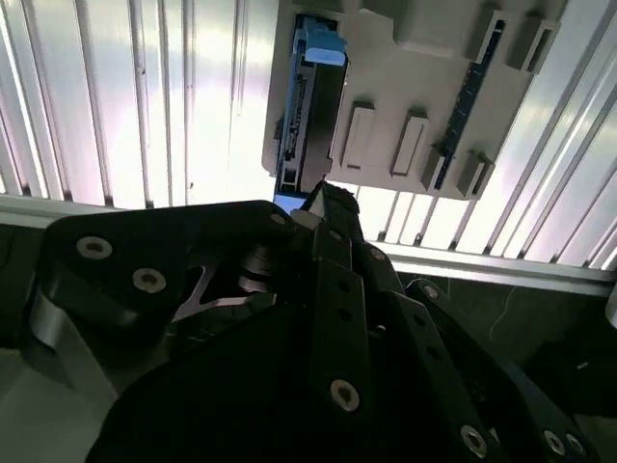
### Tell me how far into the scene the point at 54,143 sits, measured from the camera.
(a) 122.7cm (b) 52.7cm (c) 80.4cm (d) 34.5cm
(d) 34.5cm

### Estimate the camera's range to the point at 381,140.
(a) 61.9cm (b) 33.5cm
(b) 33.5cm

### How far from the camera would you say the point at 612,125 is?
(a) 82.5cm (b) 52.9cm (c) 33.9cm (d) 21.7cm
(c) 33.9cm

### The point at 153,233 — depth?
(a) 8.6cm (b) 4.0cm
(a) 8.6cm

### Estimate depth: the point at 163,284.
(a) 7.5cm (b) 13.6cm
(a) 7.5cm

